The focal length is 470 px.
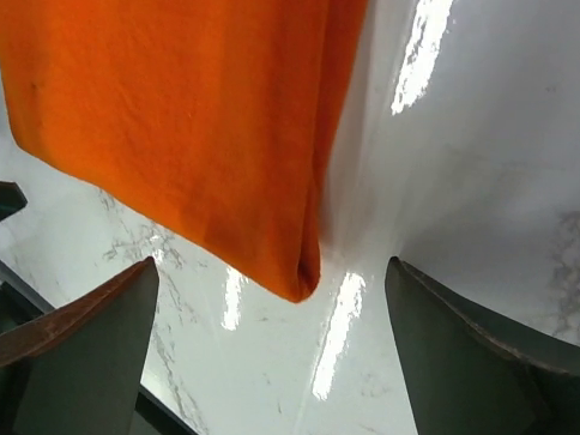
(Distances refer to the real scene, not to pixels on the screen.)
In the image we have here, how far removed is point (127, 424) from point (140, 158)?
0.09 m

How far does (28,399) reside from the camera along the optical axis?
72mm

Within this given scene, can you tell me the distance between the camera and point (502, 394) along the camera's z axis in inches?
2.99

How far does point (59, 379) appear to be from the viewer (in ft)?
0.27

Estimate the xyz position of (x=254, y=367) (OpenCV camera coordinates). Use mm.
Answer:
(-17, 71, 223)

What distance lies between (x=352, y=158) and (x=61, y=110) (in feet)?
0.40

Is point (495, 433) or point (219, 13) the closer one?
point (495, 433)

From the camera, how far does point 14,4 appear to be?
177 millimetres

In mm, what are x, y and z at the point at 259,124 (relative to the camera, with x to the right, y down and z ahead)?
(-9, -28, 140)

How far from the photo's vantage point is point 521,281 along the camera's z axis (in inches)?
5.13

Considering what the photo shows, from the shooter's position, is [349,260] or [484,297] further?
[349,260]

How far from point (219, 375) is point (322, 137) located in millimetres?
153

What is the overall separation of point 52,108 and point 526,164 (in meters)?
0.17

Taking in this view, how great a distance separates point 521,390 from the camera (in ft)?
0.23

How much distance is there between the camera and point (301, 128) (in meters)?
0.14

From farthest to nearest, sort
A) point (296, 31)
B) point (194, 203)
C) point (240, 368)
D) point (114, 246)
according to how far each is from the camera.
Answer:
point (114, 246) > point (240, 368) > point (194, 203) > point (296, 31)

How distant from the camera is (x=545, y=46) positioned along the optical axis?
105 mm

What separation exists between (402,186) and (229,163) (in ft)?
0.18

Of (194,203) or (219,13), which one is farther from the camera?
(194,203)

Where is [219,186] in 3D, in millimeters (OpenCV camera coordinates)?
(-24, -11, 158)

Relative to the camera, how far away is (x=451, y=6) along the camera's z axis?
113 mm

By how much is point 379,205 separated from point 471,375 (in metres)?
0.07

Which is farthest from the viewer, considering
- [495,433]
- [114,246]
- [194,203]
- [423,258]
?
[114,246]
